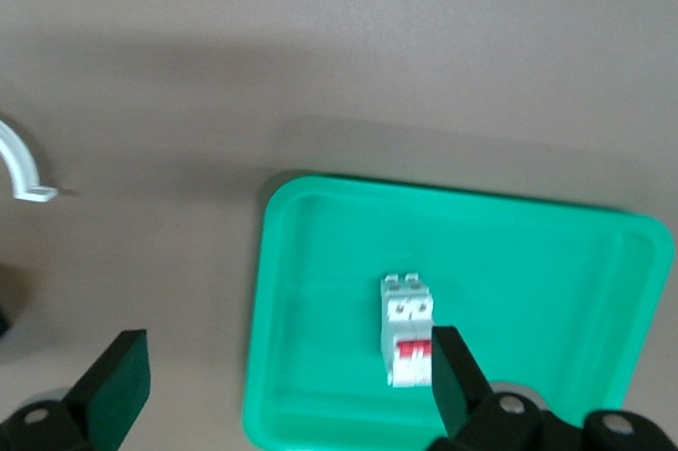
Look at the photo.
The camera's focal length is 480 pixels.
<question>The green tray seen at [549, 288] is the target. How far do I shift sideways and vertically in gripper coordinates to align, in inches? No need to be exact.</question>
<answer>8 in right, 3 in down</answer>
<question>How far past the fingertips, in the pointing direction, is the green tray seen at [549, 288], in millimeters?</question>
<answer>about 248 mm</answer>
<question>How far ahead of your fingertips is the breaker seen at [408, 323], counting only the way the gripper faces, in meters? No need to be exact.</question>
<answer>about 0.20 m</answer>
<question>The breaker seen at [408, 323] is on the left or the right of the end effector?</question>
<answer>right</answer>
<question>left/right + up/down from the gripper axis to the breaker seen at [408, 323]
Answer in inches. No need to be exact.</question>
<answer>3 in right, 4 in down</answer>
